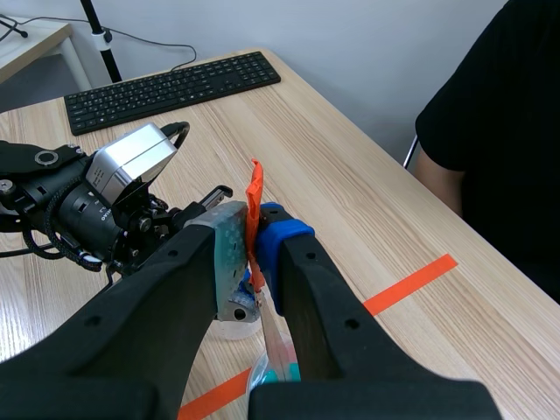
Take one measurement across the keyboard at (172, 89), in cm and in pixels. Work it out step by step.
True size ≈ 42.1 cm
Opposite edges: (67, 116), (271, 65)
Size in pixels = sqrt((271 - 67)^2 + (116 - 65)^2) = 210 px
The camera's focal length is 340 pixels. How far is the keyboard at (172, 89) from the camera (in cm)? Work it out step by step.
Distance = focal length * true size / size in pixels = 340 * 42.1 / 210 = 68.2 cm
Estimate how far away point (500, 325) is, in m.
0.407
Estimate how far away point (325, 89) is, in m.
0.888
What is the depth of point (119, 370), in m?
0.062
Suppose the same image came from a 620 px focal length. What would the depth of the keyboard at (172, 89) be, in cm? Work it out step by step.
Distance = focal length * true size / size in pixels = 620 * 42.1 / 210 = 124.3 cm
